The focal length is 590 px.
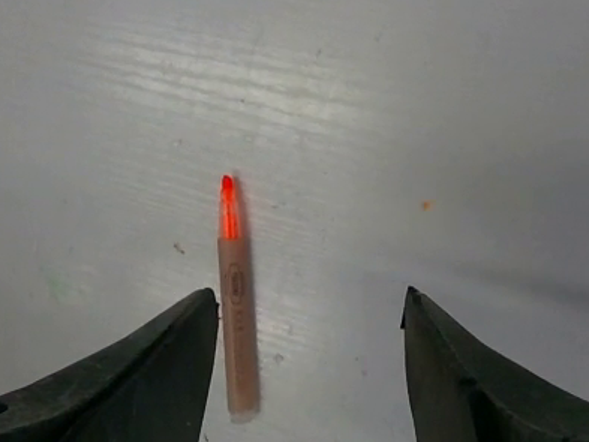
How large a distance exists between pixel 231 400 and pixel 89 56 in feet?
0.529

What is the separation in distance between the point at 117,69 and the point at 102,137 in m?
0.029

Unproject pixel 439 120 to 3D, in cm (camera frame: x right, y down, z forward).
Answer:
(5.7, -3.9, 22.9)

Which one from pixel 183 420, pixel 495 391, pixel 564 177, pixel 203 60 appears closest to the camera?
pixel 495 391

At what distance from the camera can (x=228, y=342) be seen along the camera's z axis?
0.254 metres

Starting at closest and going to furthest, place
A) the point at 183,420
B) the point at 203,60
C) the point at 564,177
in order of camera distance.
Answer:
the point at 183,420, the point at 564,177, the point at 203,60

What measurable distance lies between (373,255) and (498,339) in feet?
0.199

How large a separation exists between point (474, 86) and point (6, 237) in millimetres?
216

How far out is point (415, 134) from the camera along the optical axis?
231 millimetres

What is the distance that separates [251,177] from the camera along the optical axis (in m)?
0.248

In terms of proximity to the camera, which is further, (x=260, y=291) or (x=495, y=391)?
(x=260, y=291)

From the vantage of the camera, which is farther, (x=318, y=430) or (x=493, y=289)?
(x=318, y=430)

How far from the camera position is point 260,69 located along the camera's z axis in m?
0.242

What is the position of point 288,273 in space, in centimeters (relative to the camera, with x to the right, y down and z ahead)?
(-0.2, 2.2, 24.9)

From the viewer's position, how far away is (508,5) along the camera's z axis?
0.218 meters

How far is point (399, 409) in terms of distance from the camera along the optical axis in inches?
9.68

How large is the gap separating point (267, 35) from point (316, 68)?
2.4 cm

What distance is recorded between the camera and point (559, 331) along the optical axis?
0.747ft

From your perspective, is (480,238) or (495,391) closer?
(495,391)

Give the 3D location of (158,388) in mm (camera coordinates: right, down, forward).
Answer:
(-23, 29, 102)

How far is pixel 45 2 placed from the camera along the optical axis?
0.258 m

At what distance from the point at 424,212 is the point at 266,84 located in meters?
0.083

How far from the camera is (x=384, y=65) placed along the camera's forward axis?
231 mm
